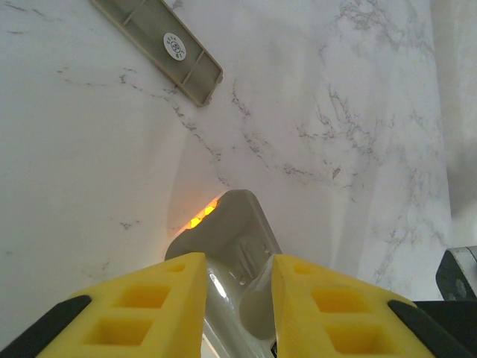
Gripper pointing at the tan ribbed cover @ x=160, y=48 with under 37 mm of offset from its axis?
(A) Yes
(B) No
B
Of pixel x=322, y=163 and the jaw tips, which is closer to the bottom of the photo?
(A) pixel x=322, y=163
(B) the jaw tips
B
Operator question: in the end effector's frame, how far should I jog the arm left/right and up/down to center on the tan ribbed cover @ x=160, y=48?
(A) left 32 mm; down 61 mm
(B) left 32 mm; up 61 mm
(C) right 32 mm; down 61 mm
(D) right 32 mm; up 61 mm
B
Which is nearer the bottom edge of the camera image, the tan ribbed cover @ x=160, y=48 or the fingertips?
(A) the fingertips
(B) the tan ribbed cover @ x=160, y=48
A
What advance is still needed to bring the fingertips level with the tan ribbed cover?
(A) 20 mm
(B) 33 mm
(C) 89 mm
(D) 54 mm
D
